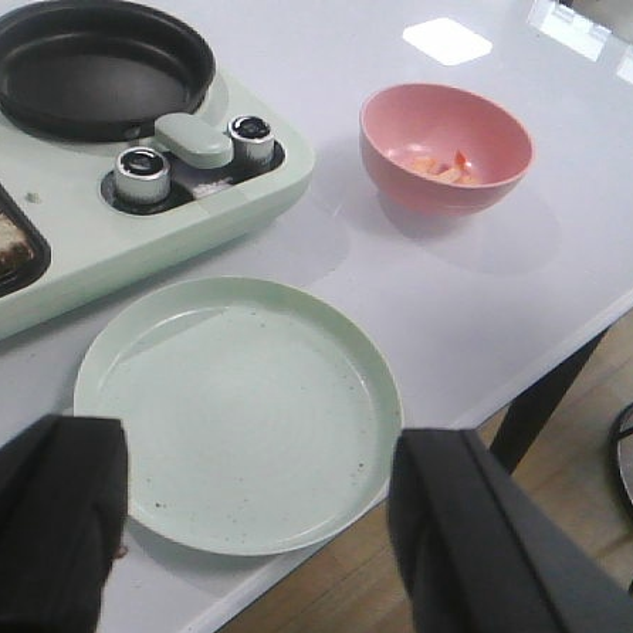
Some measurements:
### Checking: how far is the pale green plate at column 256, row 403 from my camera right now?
41.4 cm

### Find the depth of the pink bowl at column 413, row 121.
58.4 cm

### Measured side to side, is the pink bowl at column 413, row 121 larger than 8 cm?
yep

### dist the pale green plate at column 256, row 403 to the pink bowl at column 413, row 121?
30.2 cm

